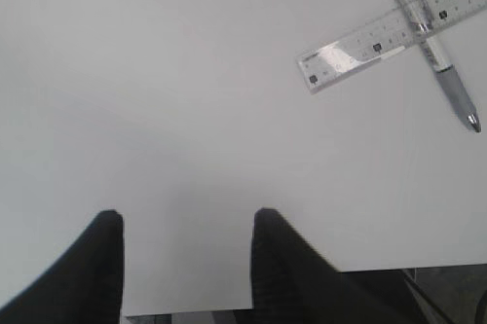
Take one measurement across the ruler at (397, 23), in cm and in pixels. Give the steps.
True span ≈ 2.8 cm
Edge pixels: (391, 11), (409, 46)
Span in pixels = √((409 - 391)² + (46 - 11)²) = 39 px
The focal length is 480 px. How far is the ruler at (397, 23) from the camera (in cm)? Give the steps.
Depth = focal length × true span / span in pixels = 480 × 2.8 / 39 = 34.5 cm
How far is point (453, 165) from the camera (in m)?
0.363
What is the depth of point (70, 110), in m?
0.340
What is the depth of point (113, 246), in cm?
10.3
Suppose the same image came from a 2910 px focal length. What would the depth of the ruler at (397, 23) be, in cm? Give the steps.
Depth = focal length × true span / span in pixels = 2910 × 2.8 / 39 = 208.9 cm
